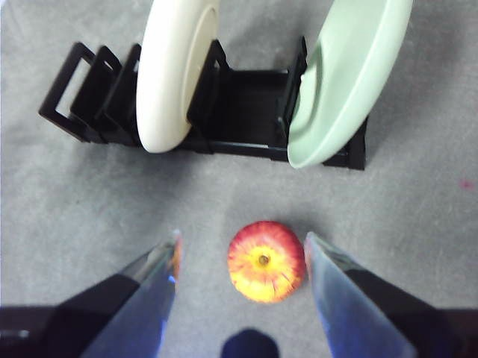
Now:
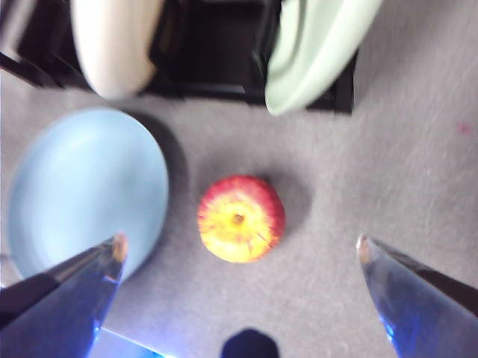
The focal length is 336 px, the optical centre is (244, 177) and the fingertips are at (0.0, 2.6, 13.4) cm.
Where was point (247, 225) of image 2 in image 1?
[272, 266]
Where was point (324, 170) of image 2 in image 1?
[341, 219]
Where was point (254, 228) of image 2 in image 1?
[278, 269]
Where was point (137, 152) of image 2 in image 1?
[170, 200]
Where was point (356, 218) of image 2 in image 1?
[372, 264]
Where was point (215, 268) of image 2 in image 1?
[239, 310]
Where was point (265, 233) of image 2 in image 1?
[288, 274]
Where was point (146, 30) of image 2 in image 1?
[187, 97]
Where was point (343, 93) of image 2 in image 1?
[356, 151]
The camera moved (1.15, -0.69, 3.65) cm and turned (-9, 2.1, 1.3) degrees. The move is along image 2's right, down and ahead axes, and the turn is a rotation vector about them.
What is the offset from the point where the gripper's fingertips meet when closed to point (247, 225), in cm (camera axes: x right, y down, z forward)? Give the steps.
In image 1: (272, 266)
Lens distortion: small
With the camera's turn undone = (272, 266) rotated by (9, -2.1, -1.3) degrees = (260, 211)
Parallax in y = 211 - 225 = -14 px
Pixels from centre = 211 - 177 = 34 px
Depth = (focal length · move down - pixels from centre · move ahead) / parallax = (336 · (-0.69) - 34 · 3.65) / (-14) = (-231.84 - 124.1) / (-14) = -355.94 / (-14) = 25.4 cm
Right of the camera = (x - centre x) · depth / focal length = (247 - 244) · 25.4 / 336 = 0.2 cm
Down from the camera = (y - centre y) · depth / focal length = (225 - 177) · 25.4 / 336 = 3.6 cm
From the fingertips = (right, down, depth) - fingertips = (0.2, 3.6, 25.4) - (0.0, 2.6, 13.4) = (0.2, 1.0, 12.0) cm
Would the fingertips close on that exact spot? no
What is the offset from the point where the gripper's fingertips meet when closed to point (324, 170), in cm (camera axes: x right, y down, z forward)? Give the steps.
In image 1: (341, 219)
Lens distortion: small
With the camera's turn undone = (341, 219) rotated by (9, -2.1, -1.3) degrees = (327, 164)
Parallax in y = 164 - 170 = -6 px, too small to triangulate
Depth by eye ≈ 30.4 cm
Right of the camera = (x - centre x) · depth / focal length = (324 - 244) · 30.4 / 336 = 7.2 cm
Down from the camera = (y - centre y) · depth / focal length = (170 - 177) · 30.4 / 336 = -0.6 cm
From the fingertips = (right, down, depth) - fingertips = (7.2, -0.6, 30.4) - (0.0, 2.6, 13.4) = (7.2, -3.2, 17.0) cm
Would the fingertips close on that exact spot? no
